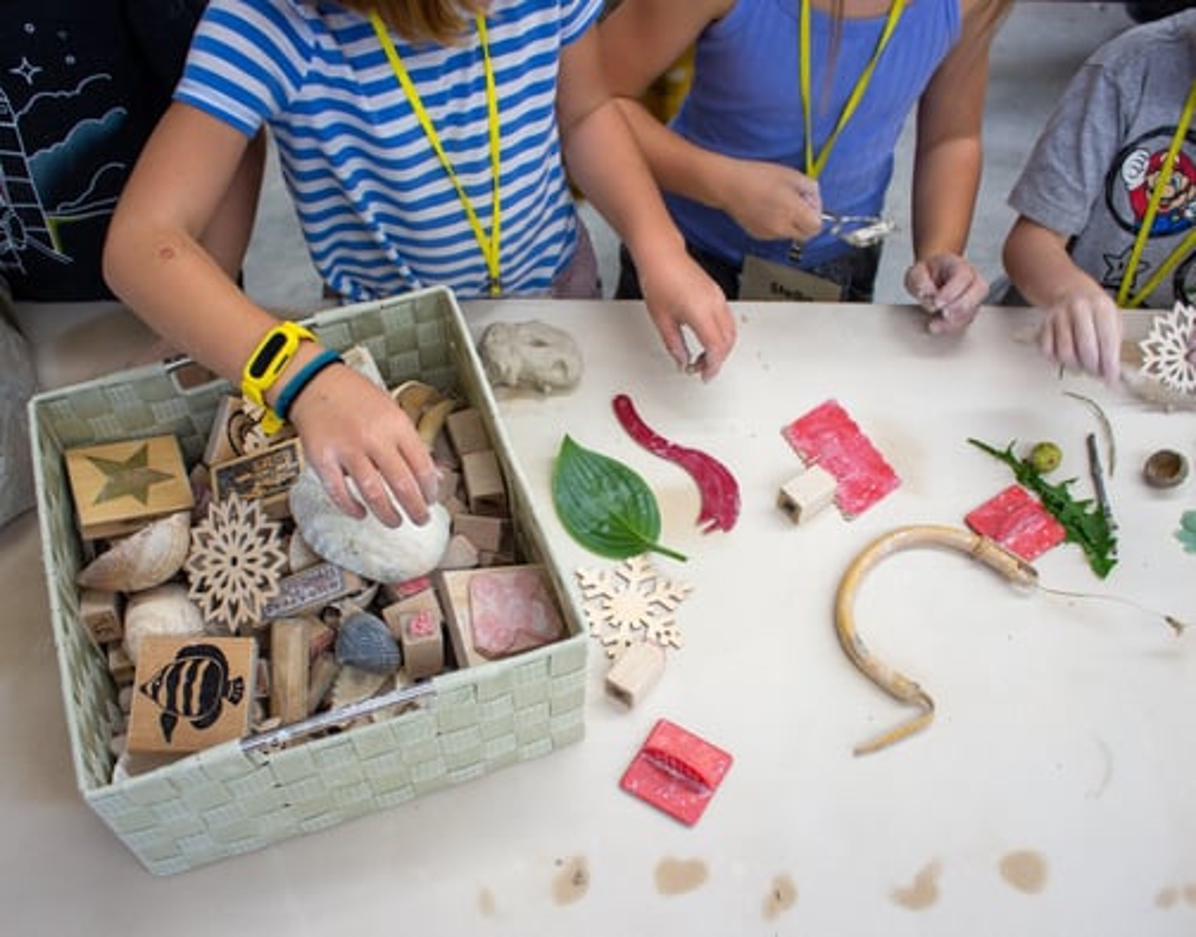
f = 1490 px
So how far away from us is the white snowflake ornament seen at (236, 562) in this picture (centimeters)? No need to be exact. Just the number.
91

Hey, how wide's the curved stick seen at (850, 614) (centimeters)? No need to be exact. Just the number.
13

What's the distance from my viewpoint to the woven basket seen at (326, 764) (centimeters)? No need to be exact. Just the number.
83

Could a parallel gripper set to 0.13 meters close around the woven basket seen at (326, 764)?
no

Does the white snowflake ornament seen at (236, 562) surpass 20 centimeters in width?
no

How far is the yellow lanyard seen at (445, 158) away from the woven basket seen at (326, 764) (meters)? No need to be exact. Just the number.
0.48

